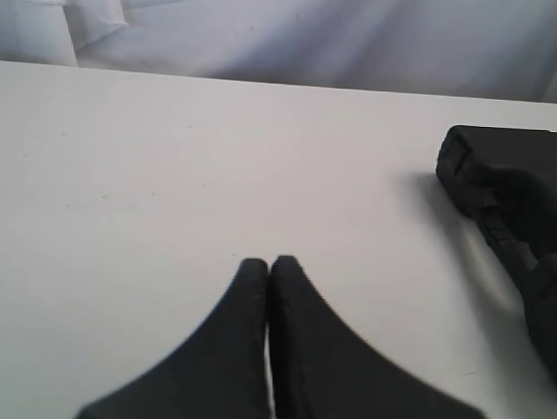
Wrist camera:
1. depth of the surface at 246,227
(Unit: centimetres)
42.2 cm
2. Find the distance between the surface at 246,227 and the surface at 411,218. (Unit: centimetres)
14.9 cm
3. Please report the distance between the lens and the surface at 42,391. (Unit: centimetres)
29.2 cm
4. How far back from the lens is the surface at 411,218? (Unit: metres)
0.448 m
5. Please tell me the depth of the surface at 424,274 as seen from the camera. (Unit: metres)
0.391 m
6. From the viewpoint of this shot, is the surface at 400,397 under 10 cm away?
yes
